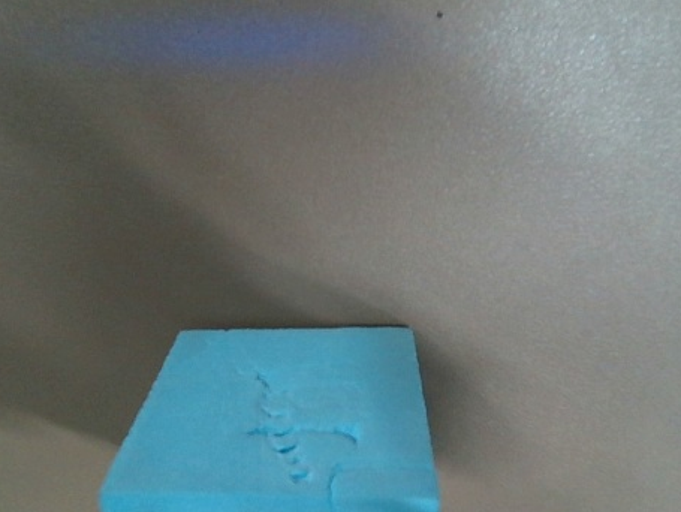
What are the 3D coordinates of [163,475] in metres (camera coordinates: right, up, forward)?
(-0.032, -0.040, 0.102)

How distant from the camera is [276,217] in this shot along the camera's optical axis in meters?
0.138

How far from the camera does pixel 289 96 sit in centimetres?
12.8

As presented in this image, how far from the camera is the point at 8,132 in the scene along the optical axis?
0.134 meters

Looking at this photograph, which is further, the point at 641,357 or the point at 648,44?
the point at 641,357

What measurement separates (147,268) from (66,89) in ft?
0.147

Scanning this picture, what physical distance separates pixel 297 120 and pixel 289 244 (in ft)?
0.096

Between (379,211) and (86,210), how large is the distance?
2.78 inches

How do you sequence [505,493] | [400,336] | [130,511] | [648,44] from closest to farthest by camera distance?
1. [130,511]
2. [648,44]
3. [400,336]
4. [505,493]

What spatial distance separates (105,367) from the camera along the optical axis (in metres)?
0.157

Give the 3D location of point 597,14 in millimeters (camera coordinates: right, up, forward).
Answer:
(51, 48, 119)

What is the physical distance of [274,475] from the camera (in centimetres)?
10.2

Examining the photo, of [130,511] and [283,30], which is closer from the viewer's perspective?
[130,511]

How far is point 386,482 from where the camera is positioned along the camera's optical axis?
100 mm

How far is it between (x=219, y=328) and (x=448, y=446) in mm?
73

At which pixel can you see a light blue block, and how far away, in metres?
(276, 454), 0.107 metres

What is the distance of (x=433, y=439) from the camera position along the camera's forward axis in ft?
0.527

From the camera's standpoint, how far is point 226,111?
0.130 m
